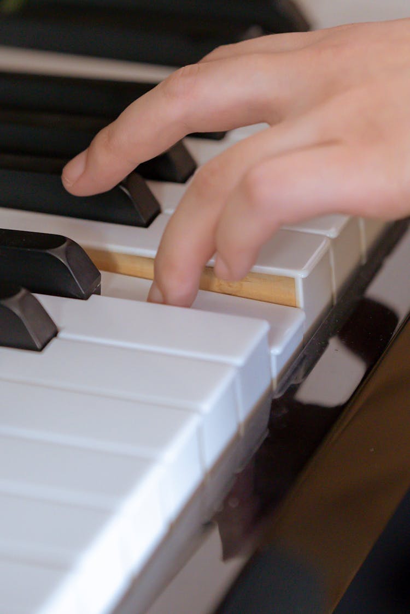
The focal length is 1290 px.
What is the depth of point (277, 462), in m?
0.26
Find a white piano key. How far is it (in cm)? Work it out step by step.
Location: (172, 335)
Edges: (37, 297), (268, 362)
Size in pixels = sqrt((268 - 37)^2 + (362 - 297)^2) = 240 px
Physical size: about 5.0 cm
Distance from the camera = focal length * physical size / size in pixels = 1290 * 5.0 / 240 = 26.9 cm
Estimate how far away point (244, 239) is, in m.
0.26
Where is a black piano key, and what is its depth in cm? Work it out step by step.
Location: (169, 165)
Edges: (138, 172), (194, 160)
Size in pixels = sqrt((194 - 138)^2 + (172 - 160)^2) = 57 px
Physical size: about 1.5 cm
Distance from the camera = focal length * physical size / size in pixels = 1290 * 1.5 / 57 = 33.9 cm
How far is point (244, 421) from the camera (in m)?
0.26
